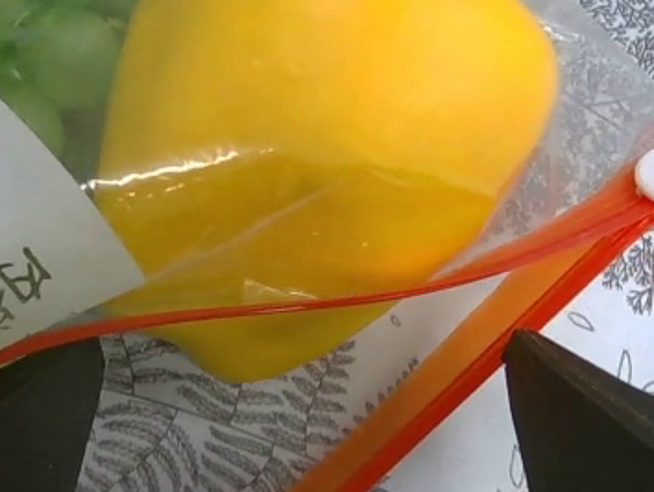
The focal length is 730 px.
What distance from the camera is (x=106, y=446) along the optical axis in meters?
0.17

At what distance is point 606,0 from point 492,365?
0.325 ft

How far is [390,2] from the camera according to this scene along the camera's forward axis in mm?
112

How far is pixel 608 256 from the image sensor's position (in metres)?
0.16

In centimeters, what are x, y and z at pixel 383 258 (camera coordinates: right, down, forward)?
(0.9, 0.2, 11.8)

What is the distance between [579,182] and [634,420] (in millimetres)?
94

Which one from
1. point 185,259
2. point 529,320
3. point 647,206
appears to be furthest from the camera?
point 529,320

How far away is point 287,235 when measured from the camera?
0.11m

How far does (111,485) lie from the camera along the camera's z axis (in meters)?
0.17

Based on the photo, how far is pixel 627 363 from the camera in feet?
0.61

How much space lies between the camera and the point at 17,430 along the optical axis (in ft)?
0.35

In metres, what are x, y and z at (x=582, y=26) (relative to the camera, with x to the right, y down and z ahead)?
(0.066, -0.056, 0.188)

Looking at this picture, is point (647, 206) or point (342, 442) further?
point (342, 442)

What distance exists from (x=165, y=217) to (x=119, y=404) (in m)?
0.08

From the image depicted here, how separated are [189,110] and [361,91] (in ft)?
0.08

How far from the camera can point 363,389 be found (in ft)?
0.59

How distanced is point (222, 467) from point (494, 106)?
110 mm

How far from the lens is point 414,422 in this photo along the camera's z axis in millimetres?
174

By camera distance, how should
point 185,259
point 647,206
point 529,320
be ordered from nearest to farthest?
point 185,259
point 647,206
point 529,320

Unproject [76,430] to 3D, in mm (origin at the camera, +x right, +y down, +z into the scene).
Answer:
(-47, 35, 135)

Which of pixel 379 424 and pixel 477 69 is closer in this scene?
pixel 477 69

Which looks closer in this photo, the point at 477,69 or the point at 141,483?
the point at 477,69

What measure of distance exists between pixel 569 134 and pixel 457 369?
6.5cm
